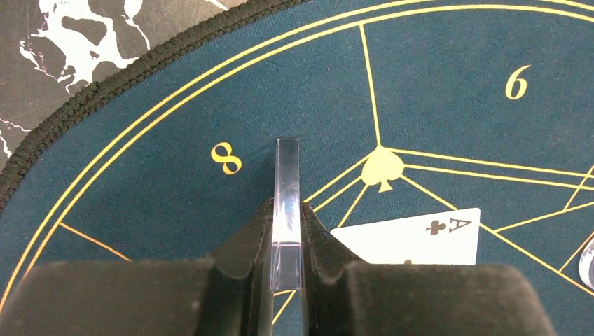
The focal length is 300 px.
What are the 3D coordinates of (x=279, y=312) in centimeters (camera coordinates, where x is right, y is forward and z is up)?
(-0.7, 17.5, -8.2)

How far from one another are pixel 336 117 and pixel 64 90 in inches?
4.87

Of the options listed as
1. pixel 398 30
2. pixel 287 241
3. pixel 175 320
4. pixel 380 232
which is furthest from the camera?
pixel 380 232

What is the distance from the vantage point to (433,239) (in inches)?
6.79

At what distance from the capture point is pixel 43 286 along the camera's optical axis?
0.103 ft

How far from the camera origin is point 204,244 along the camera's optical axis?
15.6cm

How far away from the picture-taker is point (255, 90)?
0.14 meters

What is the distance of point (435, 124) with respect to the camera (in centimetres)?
15.3

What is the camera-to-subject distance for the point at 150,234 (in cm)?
15.1

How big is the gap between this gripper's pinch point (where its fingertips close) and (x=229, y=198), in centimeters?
2.9

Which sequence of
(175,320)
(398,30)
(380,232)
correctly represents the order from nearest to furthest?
(175,320) → (398,30) → (380,232)

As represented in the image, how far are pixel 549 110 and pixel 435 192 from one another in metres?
0.07

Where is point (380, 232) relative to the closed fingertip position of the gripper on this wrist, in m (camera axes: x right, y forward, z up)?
(0.052, 0.018, -0.016)

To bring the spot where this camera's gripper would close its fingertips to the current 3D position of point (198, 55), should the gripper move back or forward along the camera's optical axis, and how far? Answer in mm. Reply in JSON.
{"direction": "back", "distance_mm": 18}

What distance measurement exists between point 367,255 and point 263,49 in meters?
0.12

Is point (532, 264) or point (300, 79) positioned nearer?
point (300, 79)

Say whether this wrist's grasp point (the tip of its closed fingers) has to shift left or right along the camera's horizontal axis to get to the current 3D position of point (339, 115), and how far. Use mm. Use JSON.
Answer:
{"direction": "right", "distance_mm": 25}

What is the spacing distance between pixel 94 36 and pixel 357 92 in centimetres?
11.8

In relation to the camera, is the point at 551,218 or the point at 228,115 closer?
the point at 228,115

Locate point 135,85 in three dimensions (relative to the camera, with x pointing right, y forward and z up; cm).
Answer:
(-6.8, 13.2, 3.7)

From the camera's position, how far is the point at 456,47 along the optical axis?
0.469 ft

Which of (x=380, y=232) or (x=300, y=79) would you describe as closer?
(x=300, y=79)

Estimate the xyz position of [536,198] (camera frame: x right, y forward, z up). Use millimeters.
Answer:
(142, 173, -16)

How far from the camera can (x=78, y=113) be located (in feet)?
0.43

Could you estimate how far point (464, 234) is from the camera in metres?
0.17

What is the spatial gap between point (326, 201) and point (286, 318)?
75 mm

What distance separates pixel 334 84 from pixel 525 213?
0.14 meters
